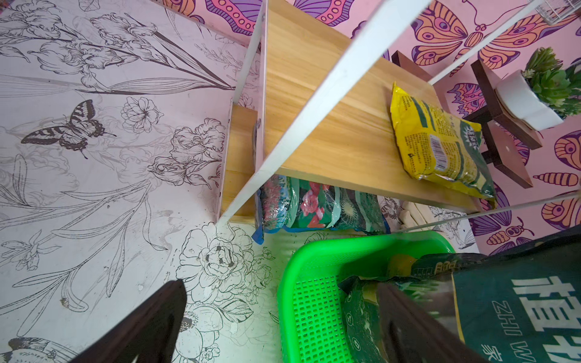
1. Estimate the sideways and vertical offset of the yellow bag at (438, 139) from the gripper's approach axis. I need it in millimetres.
To center the yellow bag at (438, 139) on the tool axis, the gripper moves 167 mm right and 25 mm up.
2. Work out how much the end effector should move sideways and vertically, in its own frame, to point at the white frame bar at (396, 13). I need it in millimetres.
The in-plane displacement from the gripper axis to the white frame bar at (396, 13) amounts to 33 mm right and 101 mm up.
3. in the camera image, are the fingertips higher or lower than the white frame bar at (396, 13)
In the camera image, the fingertips appear lower than the white frame bar at (396, 13).
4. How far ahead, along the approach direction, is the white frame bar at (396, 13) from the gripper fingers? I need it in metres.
Only counting the approach direction, the white frame bar at (396, 13) is forward of the fingertip plane by 0.009 m.
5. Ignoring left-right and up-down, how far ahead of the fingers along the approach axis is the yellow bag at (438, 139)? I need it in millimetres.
Counting only the direction the gripper points, the yellow bag at (438, 139) is ahead of the jaw tips by 147 mm.
